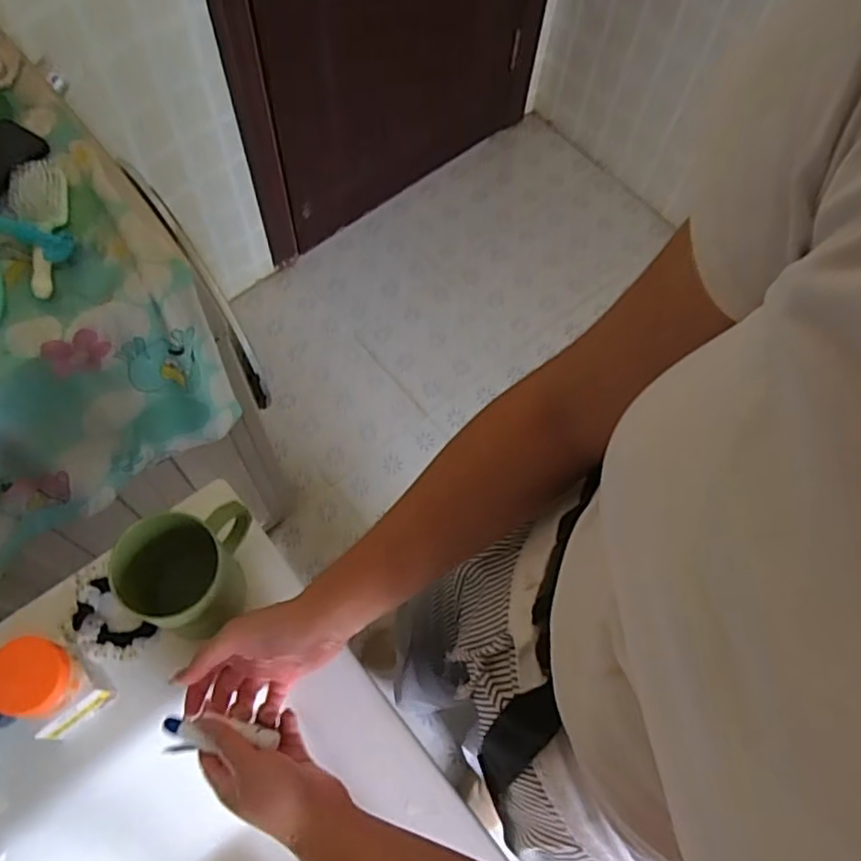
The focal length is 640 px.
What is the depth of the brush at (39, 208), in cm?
72.4
